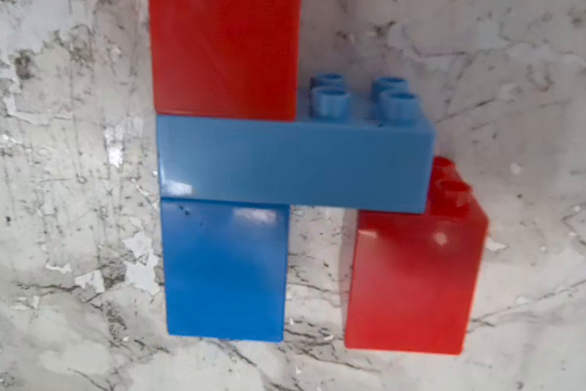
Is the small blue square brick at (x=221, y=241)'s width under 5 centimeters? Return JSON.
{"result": true}
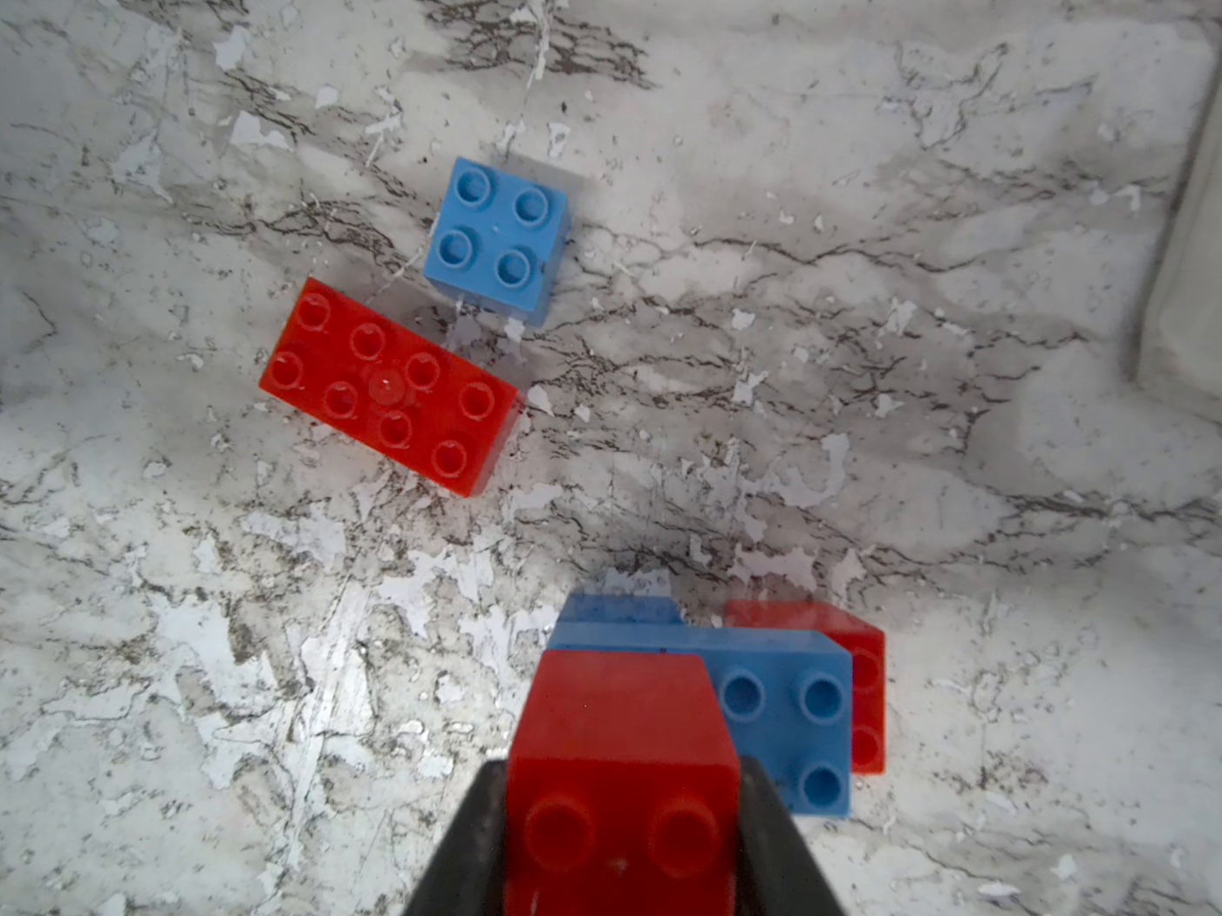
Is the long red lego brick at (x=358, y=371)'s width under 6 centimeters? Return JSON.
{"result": true}
